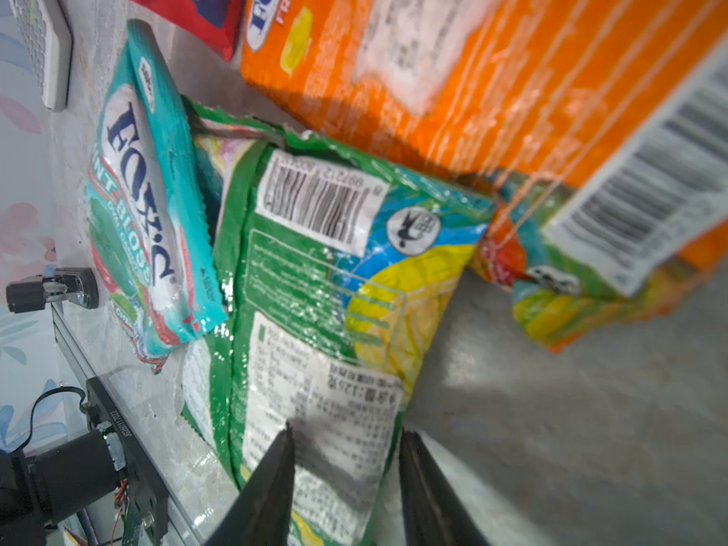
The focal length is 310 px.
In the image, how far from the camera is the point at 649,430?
2.85 inches

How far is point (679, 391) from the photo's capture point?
0.069m

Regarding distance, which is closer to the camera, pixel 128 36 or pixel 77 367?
pixel 128 36

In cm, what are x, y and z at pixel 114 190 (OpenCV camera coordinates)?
(-12.4, -3.8, 14.5)

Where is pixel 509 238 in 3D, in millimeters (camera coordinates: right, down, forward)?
(29, -6, 63)

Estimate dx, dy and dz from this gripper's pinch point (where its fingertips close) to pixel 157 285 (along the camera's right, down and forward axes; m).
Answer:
(-0.082, -0.046, 0.032)

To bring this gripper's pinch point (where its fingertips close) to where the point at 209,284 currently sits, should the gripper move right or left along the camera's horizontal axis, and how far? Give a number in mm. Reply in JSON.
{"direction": "left", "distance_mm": 45}

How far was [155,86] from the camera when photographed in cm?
11.9

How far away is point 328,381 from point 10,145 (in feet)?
1.936

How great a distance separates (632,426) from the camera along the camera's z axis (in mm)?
74

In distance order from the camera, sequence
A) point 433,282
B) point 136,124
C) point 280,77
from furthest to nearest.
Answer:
point 136,124 > point 280,77 > point 433,282

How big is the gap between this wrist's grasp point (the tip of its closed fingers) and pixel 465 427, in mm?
38

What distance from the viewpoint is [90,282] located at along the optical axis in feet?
1.008

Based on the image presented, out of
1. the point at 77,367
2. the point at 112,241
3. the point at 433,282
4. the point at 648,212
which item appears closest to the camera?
the point at 648,212

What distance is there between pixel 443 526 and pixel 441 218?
0.062 m

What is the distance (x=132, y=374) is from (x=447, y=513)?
321mm

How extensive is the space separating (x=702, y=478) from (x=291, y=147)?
11.7 cm

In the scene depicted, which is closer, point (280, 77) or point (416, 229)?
point (416, 229)

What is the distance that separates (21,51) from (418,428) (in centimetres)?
62.0

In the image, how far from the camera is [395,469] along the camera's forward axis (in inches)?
4.49

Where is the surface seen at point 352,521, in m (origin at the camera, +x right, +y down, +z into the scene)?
(-0.003, 0.064, 0.084)

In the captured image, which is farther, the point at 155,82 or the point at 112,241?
the point at 112,241

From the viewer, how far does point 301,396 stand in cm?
8.1

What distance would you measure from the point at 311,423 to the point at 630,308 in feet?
0.242

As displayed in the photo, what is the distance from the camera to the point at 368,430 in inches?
3.00

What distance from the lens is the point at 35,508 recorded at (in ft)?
0.794

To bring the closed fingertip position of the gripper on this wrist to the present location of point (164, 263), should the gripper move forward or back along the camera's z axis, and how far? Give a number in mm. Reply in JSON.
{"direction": "forward", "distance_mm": 26}
